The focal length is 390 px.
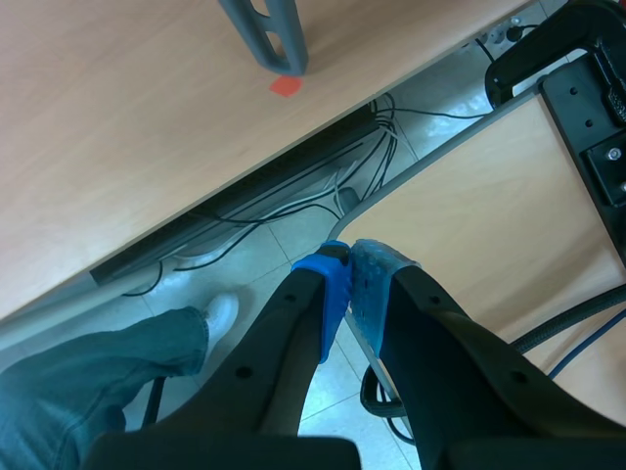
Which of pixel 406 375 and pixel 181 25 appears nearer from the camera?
pixel 406 375

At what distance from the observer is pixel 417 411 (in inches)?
3.60

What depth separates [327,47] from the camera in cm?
35.0

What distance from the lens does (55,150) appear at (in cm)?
37.6

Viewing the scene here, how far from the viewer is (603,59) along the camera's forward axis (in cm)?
29.5

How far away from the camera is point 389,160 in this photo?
1035 mm

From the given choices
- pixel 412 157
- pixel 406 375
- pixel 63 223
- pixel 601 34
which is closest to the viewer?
pixel 406 375

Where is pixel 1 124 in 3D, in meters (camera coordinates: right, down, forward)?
(-0.311, -0.117, 0.376)

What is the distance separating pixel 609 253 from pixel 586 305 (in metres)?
0.056

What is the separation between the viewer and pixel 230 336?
1.112 m

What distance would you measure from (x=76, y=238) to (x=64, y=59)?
0.173 meters

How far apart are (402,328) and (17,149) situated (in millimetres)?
441

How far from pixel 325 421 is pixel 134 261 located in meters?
0.806

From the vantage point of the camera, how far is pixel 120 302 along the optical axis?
1111 millimetres

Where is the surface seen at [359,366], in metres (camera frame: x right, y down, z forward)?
(0.123, 0.352, 1.091)

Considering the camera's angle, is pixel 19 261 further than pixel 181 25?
Yes

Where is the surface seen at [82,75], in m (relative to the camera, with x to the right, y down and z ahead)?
(-0.225, -0.161, 0.366)

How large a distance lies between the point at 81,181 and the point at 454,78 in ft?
3.102

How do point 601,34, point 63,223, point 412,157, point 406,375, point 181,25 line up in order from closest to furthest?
point 406,375
point 601,34
point 181,25
point 63,223
point 412,157

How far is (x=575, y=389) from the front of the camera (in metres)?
0.365

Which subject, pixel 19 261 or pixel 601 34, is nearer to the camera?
pixel 601 34

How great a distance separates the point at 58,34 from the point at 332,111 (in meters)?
0.271

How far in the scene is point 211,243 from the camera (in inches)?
42.25
